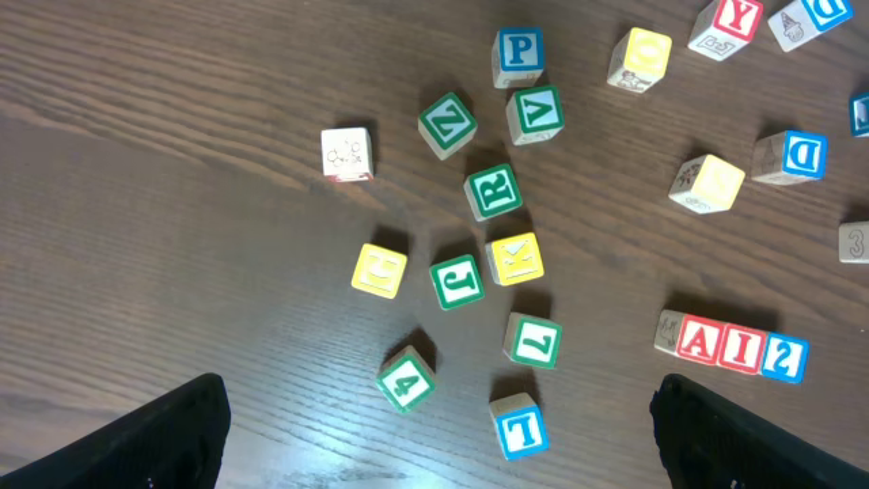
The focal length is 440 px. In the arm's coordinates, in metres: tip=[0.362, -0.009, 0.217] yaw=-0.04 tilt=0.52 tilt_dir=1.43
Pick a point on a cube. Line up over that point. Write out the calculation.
Cube: at (708, 184)
Where the gripper would land: (417, 310)
Error right in the image ≈ 0.196 m
Error up in the image ≈ 0.090 m
Image right, in the arm's axes = (cos(yaw), sin(yaw)) = (cos(-0.04), sin(-0.04)) = (0.999, -0.040)
Image up, in the arm's axes = (-sin(yaw), cos(yaw)) = (0.040, 0.999)
Move = error right * image right + error up * image up = 0.196 * (0.999, -0.040) + 0.090 * (0.040, 0.999) = (0.199, 0.082) m
Target = tip + move = (0.362, -0.009) + (0.199, 0.082) = (0.561, 0.073) m
Distance to move = sqrt(0.199^2 + 0.082^2) = 0.215 m
Already lined up (within 0.02 m)? 0.215 >= 0.02, so no
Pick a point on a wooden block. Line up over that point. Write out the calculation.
Wooden block: at (518, 49)
Where the gripper would land: (417, 310)
Error right in the image ≈ 0.064 m
Error up in the image ≈ 0.178 m
Image right, in the arm's axes = (cos(yaw), sin(yaw)) = (cos(-0.04), sin(-0.04)) = (0.999, -0.040)
Image up, in the arm's axes = (-sin(yaw), cos(yaw)) = (0.040, 0.999)
Move = error right * image right + error up * image up = 0.064 * (0.999, -0.040) + 0.178 * (0.040, 0.999) = (0.071, 0.175) m
Target = tip + move = (0.362, -0.009) + (0.071, 0.175) = (0.433, 0.166) m
Distance to move = sqrt(0.071^2 + 0.175^2) = 0.189 m
Already lined up (within 0.02 m)? 0.189 >= 0.02, so no
